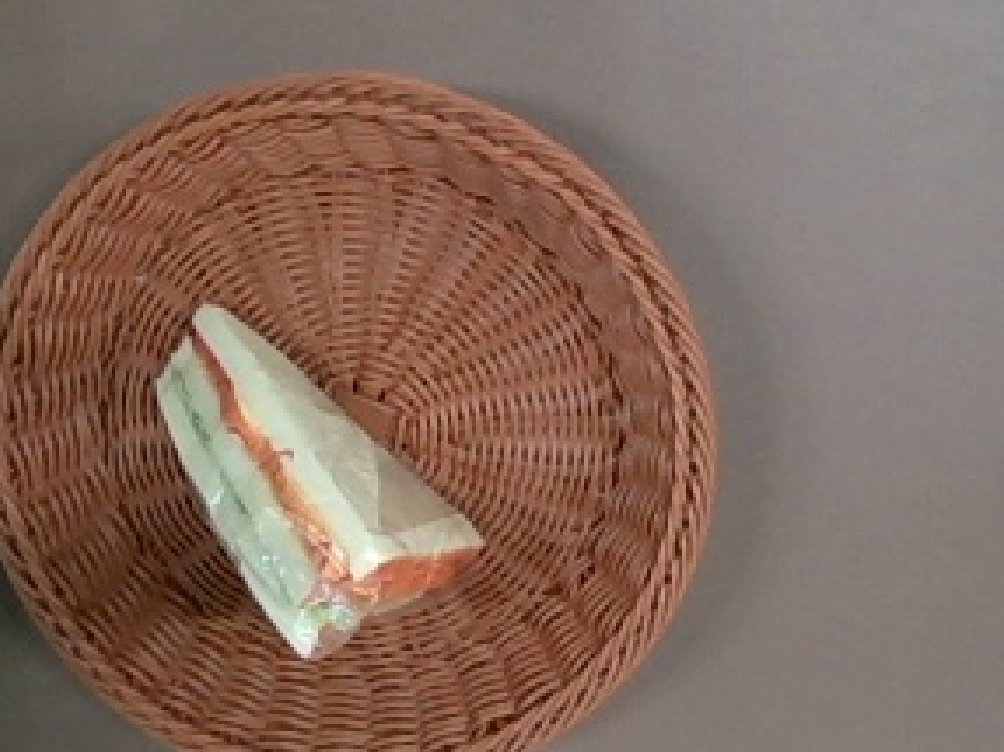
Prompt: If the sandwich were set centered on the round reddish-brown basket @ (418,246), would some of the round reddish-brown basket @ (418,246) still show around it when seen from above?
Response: yes

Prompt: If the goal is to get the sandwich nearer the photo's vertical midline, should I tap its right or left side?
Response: left

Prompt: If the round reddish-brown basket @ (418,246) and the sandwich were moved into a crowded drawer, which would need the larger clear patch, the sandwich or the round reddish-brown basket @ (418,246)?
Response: the round reddish-brown basket

